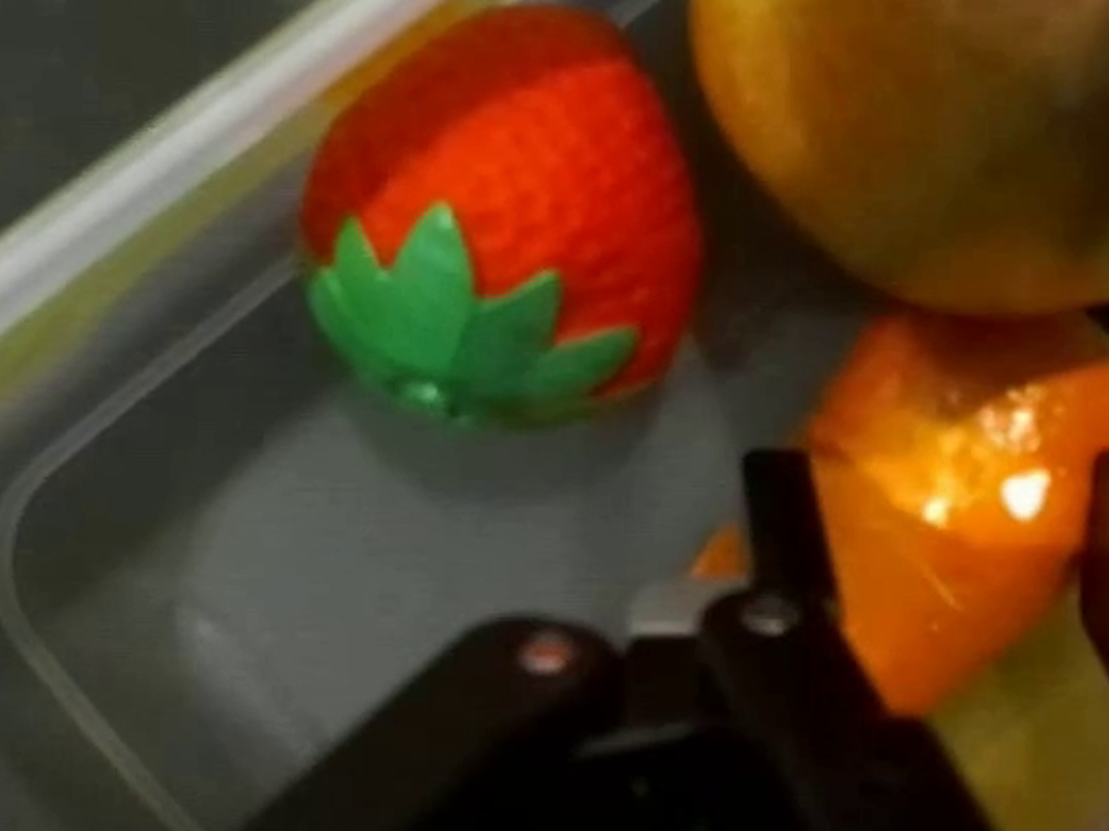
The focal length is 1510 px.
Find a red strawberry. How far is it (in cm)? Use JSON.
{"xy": [525, 192], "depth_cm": 15.1}
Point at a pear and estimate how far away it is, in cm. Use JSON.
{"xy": [1003, 29], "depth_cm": 13.1}
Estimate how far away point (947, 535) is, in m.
0.167
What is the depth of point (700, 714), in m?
0.118
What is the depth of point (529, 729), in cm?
11.0
